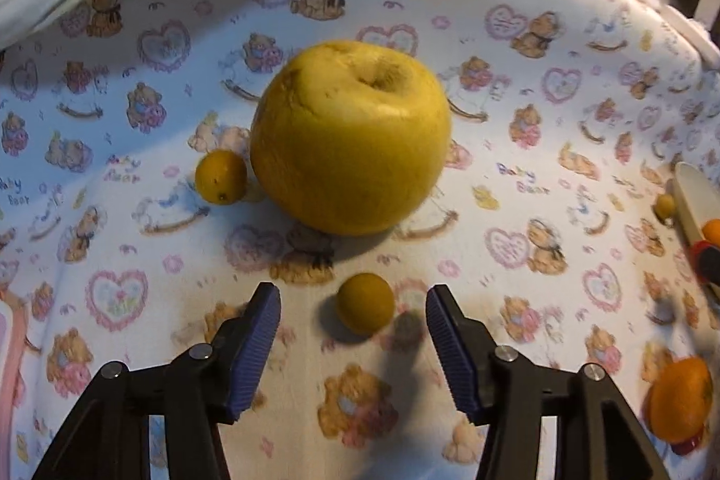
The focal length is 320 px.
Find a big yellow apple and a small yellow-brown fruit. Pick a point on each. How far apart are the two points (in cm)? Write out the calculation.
Big yellow apple: at (349, 138), depth ≈ 10.5 cm
Small yellow-brown fruit: at (366, 302), depth ≈ 11.4 cm
Difference across the image ≈ 5.8 cm
Depth difference = 11.4 - 10.5 = 0.9 cm
Distance = sqrt(difference across the image^2 + depth difference^2) = sqrt(5.8^2 + 0.9^2) = 5.9 cm
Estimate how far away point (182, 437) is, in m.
0.046
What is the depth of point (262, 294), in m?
0.108
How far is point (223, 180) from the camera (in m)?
0.144
